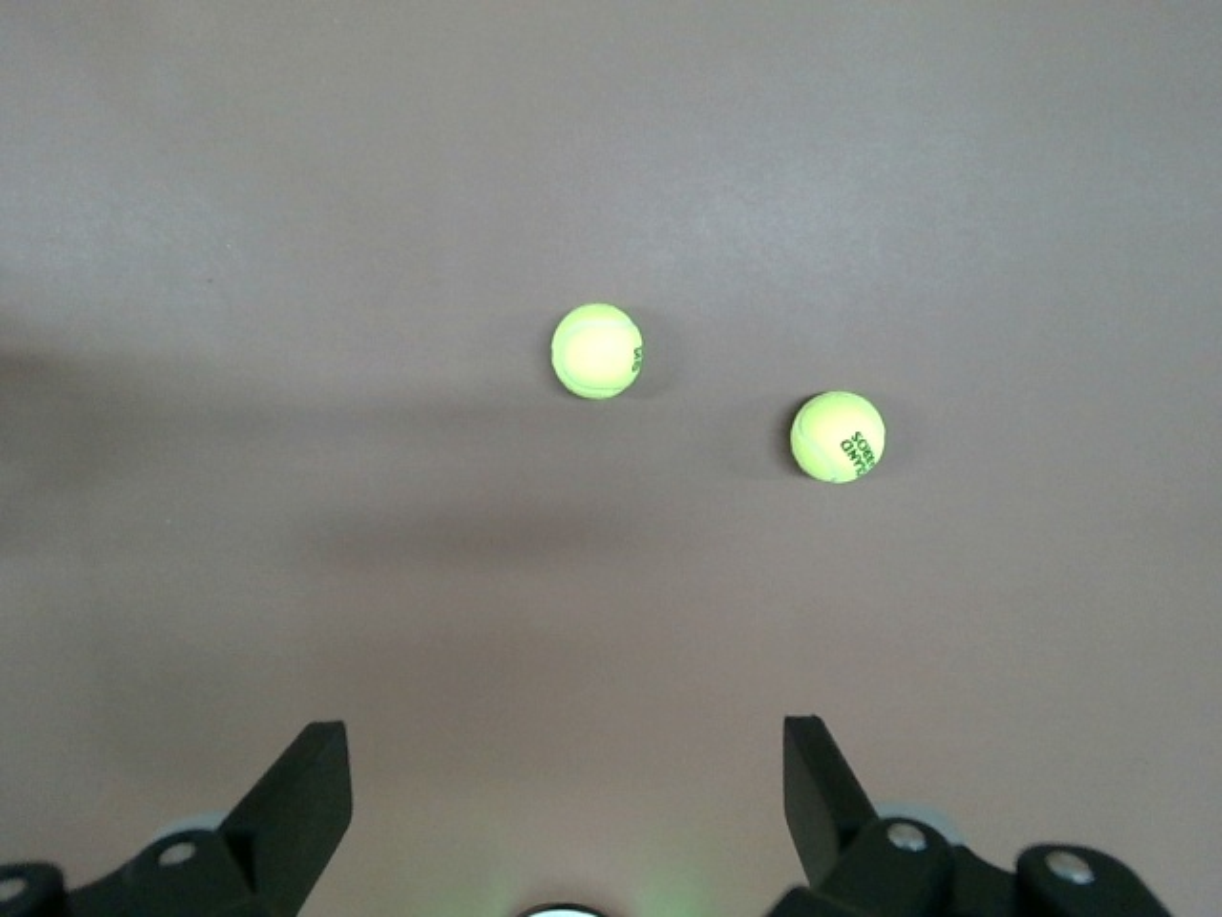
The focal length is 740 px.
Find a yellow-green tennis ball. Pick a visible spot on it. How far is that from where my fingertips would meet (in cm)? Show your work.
Where the fingertips would meet: pixel (566, 730), depth ≈ 16.4 cm
Yellow-green tennis ball: pixel (596, 342), depth ≈ 52.1 cm
Ahead = object depth - fingertip depth = 52.1 - 16.4 = 35.7 cm
Right of the fingertips ≈ -0.2 cm
Down from the fingertips ≈ -14.3 cm
Distance = √(ahead² + right² + down²) = √(35.7² + (-0.2)² + (-14.3)²) = 38.5 cm
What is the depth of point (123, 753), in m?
0.68
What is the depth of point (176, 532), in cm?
62.6
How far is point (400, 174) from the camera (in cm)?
55.6
